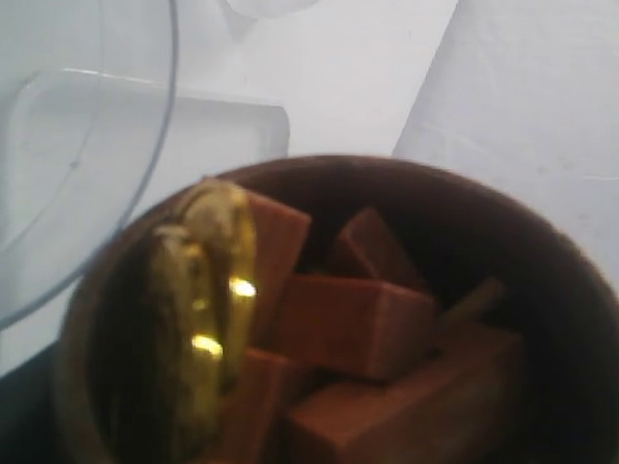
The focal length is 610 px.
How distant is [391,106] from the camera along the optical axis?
77.1 cm

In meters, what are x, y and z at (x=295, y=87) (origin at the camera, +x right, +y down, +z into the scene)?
(-0.012, -0.121, 0.510)

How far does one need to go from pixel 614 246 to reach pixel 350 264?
2.158 ft

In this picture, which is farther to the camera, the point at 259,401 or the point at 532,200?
the point at 532,200

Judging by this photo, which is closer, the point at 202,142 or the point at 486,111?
the point at 202,142

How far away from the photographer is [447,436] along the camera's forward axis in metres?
0.07

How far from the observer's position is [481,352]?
0.09 meters

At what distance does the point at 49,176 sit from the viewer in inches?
11.40

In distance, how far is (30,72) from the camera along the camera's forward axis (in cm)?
27.2

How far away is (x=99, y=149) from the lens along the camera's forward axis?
128mm

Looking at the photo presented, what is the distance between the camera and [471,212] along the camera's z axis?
10.5 cm

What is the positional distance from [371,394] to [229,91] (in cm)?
36.0

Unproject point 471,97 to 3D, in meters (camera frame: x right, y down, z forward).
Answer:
(0.238, -0.197, 0.886)

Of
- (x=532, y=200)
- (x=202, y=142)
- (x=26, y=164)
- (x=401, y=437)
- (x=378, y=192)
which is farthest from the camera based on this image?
(x=532, y=200)

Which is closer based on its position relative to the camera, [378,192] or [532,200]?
[378,192]

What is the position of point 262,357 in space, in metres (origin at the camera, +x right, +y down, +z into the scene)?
(-0.006, 0.017, 0.084)

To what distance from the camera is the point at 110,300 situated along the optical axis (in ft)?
0.28

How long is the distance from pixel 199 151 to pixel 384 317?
32.5 cm

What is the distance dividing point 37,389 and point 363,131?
0.63 m

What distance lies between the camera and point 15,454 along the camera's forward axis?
7.3 cm

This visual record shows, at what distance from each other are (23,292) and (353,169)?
0.06 meters

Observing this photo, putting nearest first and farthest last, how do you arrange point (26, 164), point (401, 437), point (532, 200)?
point (401, 437) < point (26, 164) < point (532, 200)
